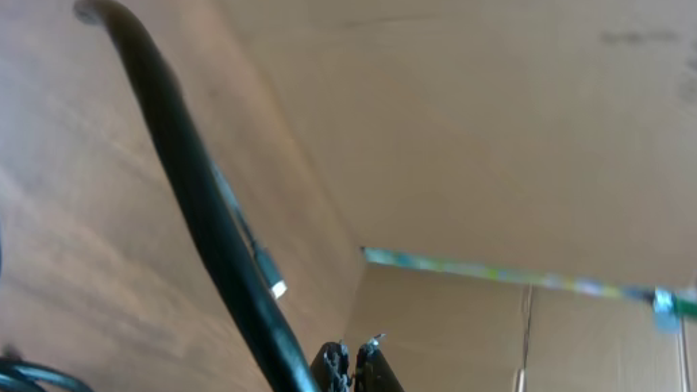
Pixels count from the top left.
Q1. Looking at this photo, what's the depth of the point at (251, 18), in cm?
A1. Approximately 66.2 cm

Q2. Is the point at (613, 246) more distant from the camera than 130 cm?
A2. No

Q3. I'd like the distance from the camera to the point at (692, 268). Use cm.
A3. Approximately 86.6 cm

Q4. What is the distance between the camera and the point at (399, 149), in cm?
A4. Approximately 82.2 cm

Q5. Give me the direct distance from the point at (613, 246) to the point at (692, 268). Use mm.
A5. Approximately 161 mm

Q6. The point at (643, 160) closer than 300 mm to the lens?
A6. No

